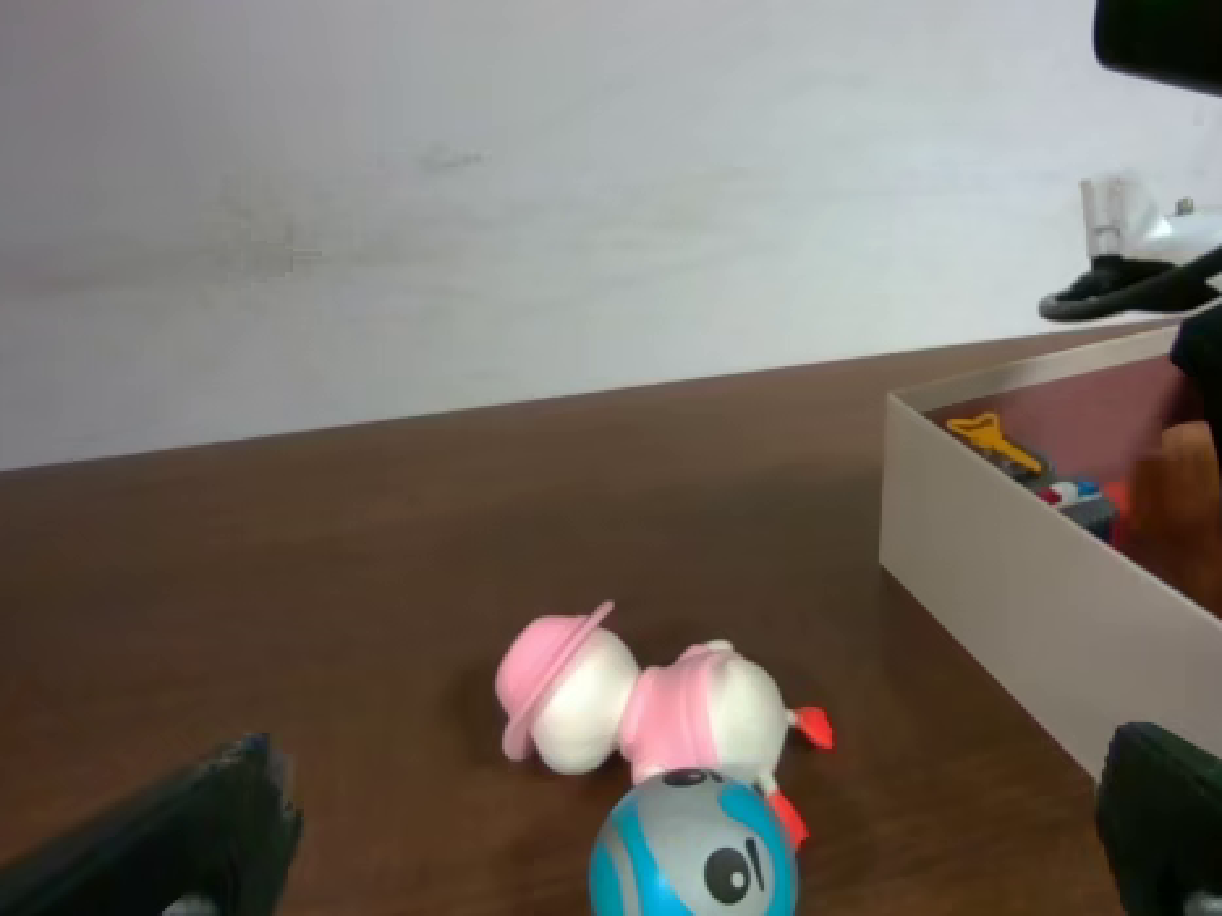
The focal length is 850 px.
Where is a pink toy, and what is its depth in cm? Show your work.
Location: (692, 715)
Edge pixels: (502, 662), (780, 746)
Size in the image = √((780 − 502)² + (746 − 662)²) = 290 px
Real size ≈ 10.2 cm
Distance from the camera = focal length × real size / size in the image = 850 × 10.2 / 290 = 29.9 cm
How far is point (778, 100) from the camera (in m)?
0.562
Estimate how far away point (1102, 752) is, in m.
0.293
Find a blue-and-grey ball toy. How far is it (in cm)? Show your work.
Location: (692, 854)
Edge pixels: (592, 855), (791, 855)
Size in the image = 791 − 592 = 199 px
Real size ≈ 5.5 cm
Distance from the camera = focal length × real size / size in the image = 850 × 5.5 / 199 = 23.5 cm
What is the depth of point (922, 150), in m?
0.595
